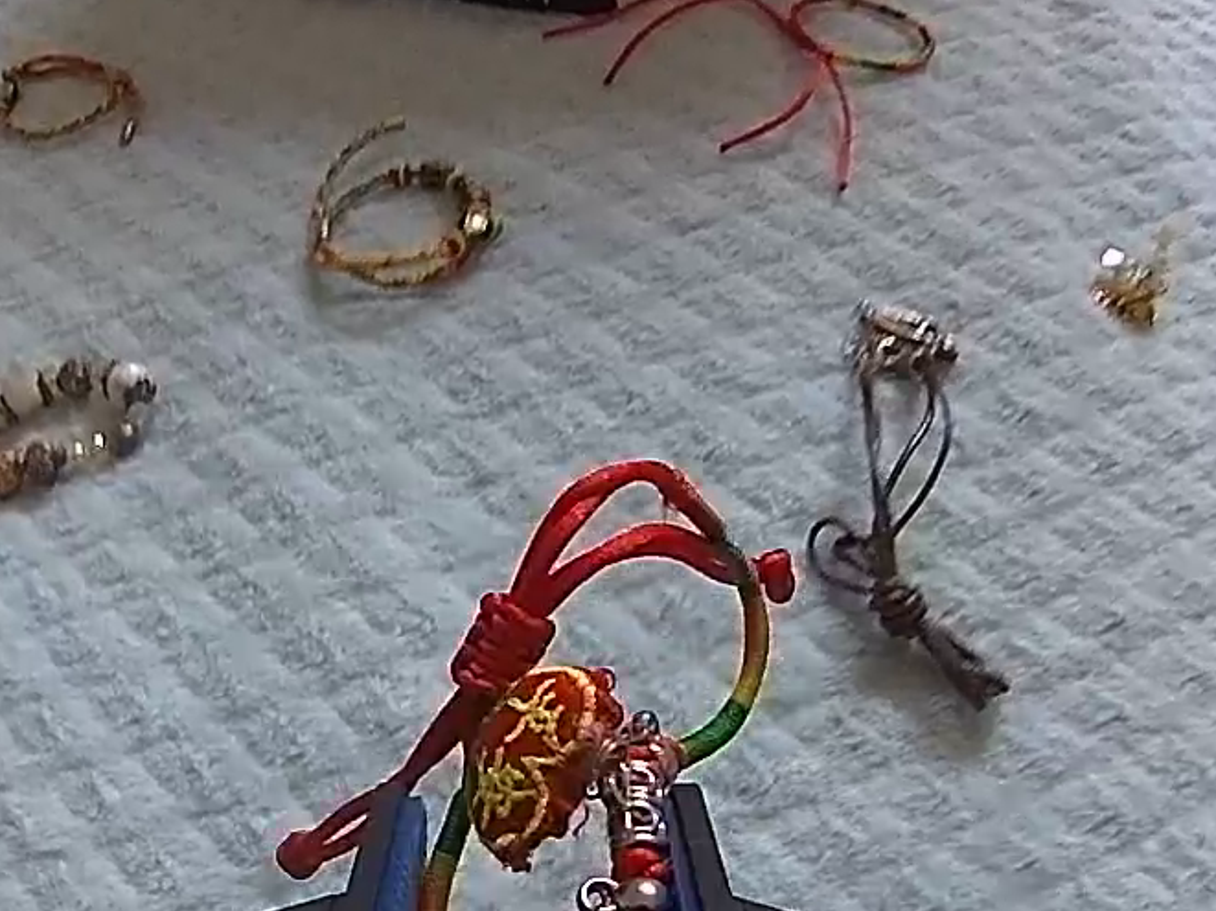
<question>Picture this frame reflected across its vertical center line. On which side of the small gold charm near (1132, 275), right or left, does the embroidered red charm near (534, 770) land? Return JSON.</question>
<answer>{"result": "right"}</answer>
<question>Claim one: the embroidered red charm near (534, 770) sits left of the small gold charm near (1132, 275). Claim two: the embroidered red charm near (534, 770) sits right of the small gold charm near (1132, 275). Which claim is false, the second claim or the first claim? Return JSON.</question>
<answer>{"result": "the second claim"}</answer>
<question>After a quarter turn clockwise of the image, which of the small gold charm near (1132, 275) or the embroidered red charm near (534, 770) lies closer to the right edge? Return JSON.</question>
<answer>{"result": "the small gold charm"}</answer>
